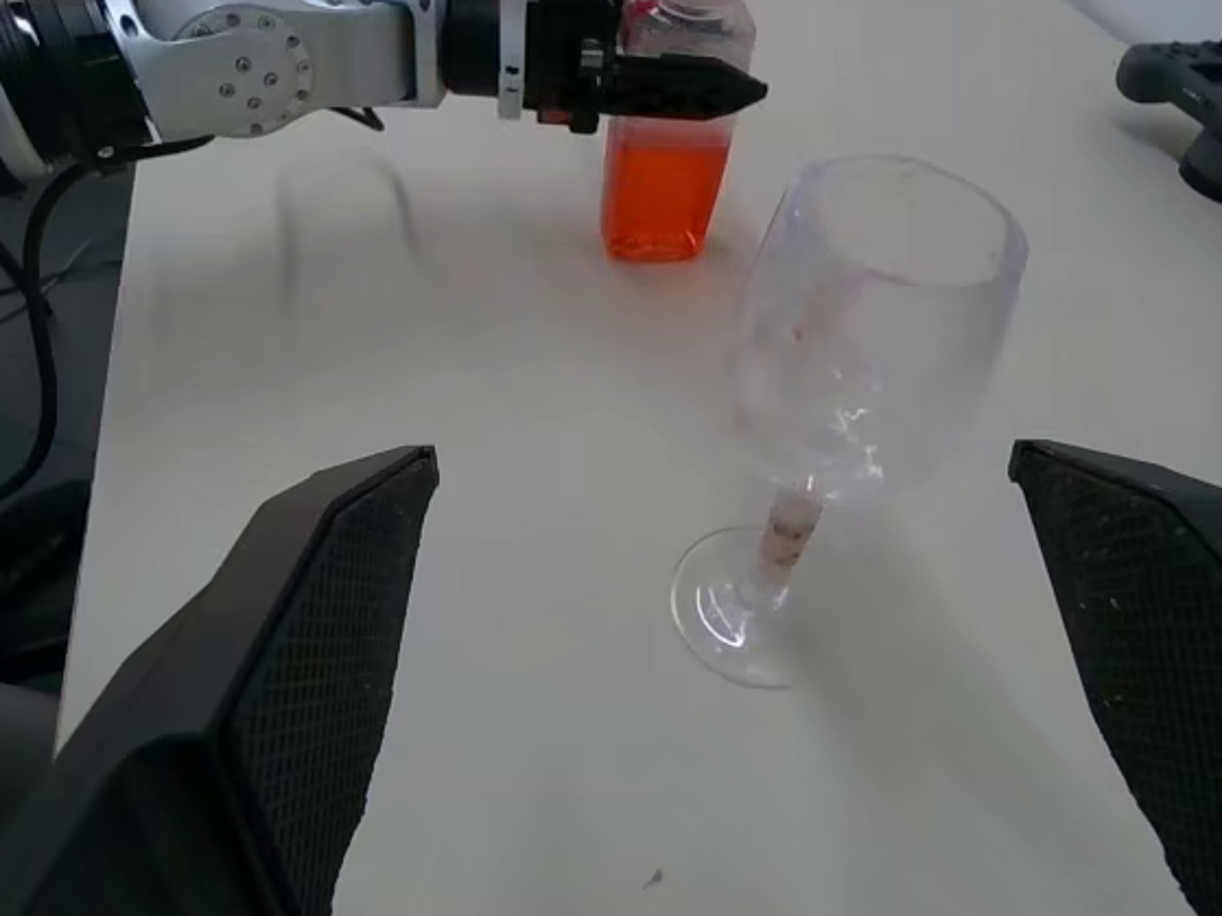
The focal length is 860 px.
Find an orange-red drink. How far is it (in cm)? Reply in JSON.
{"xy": [665, 197], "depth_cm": 43.0}
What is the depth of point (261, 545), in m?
0.07
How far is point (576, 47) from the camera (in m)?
0.36
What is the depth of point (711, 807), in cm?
26.9
